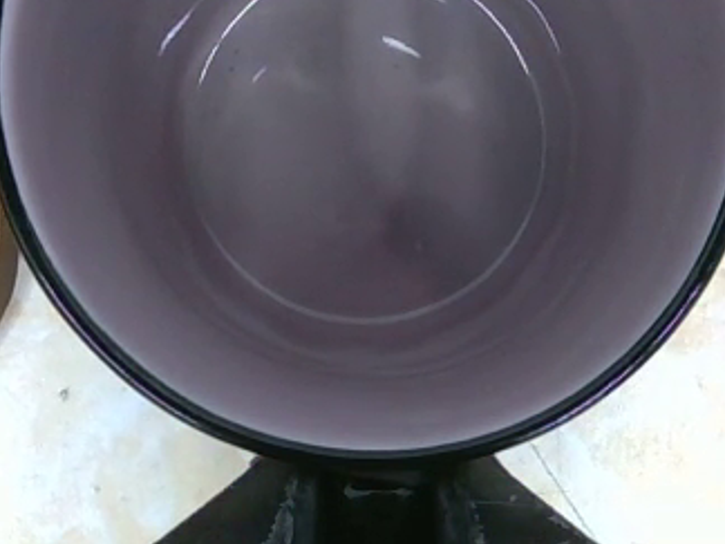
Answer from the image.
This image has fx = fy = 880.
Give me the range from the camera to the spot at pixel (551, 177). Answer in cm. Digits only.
14.6
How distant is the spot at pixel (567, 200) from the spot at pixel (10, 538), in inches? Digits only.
5.7
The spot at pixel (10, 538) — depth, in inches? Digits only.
7.7
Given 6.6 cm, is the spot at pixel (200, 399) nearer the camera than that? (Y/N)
N
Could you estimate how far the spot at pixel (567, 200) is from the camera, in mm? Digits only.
137
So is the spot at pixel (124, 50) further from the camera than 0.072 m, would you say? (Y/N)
Y
